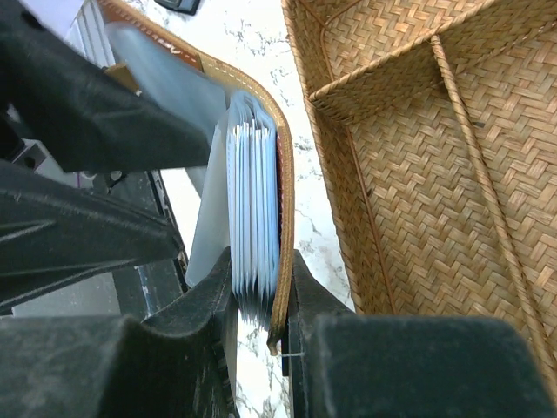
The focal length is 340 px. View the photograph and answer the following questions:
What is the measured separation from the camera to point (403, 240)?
0.802 ft

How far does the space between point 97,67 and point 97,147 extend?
0.03 meters

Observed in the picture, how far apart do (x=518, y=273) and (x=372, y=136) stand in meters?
0.15

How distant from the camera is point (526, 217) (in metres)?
0.20

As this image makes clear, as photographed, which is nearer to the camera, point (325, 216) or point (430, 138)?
point (430, 138)

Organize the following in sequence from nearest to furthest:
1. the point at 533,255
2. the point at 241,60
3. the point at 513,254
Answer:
the point at 513,254, the point at 533,255, the point at 241,60

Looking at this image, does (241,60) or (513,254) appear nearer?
(513,254)

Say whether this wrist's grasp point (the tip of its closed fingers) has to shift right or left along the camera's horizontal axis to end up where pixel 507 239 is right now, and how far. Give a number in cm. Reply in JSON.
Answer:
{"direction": "right", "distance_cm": 11.2}

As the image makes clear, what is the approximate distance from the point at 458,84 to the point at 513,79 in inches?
1.25

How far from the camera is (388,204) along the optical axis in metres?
0.25

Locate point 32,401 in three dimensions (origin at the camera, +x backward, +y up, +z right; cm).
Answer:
(-2.9, -1.6, -2.2)

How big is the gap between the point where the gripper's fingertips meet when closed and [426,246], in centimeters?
13.7

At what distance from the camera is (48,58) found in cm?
12.3

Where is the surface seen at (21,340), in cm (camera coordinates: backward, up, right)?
(-3.3, -1.3, -2.5)

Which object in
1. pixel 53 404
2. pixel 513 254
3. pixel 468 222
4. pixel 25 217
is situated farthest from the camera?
pixel 468 222

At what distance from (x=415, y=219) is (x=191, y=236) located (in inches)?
9.66

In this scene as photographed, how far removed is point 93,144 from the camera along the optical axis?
147mm

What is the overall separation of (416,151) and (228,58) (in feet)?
0.79

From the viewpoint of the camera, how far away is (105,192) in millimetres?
505

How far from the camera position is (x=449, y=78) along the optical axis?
0.583 ft

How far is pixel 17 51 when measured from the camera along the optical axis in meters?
0.12

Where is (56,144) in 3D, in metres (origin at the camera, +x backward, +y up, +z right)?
(-0.149, 0.030, -0.100)

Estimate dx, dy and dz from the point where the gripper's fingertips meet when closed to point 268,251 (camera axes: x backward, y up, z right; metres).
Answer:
(0.056, 0.009, 0.002)

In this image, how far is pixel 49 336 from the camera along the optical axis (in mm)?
33

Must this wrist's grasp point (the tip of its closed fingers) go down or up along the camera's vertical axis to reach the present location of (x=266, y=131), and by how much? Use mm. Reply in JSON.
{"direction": "up", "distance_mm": 44}

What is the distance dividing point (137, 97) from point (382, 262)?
0.19m

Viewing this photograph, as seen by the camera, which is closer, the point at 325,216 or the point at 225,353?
the point at 225,353
